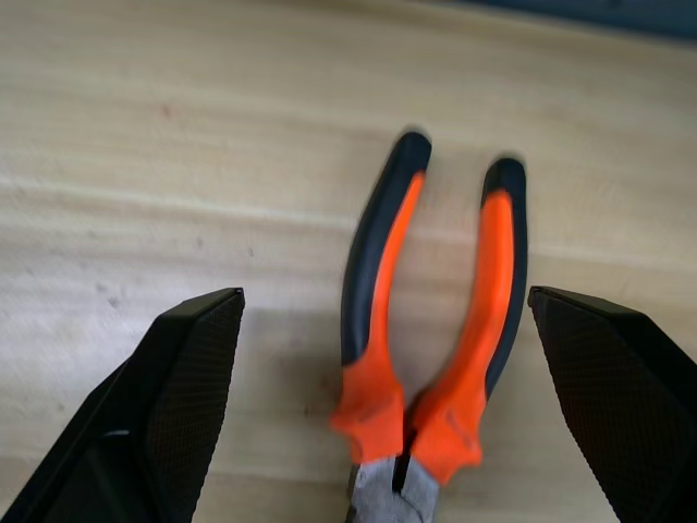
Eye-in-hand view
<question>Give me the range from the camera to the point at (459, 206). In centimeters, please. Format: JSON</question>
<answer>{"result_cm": 16.5}</answer>
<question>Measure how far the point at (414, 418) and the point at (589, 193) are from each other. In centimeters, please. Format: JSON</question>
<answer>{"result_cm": 11.9}</answer>
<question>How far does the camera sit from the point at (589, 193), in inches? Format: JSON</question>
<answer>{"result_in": 7.0}</answer>
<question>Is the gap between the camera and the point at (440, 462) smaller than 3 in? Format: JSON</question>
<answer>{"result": false}</answer>
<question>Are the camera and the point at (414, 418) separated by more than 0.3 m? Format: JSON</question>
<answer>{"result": false}</answer>
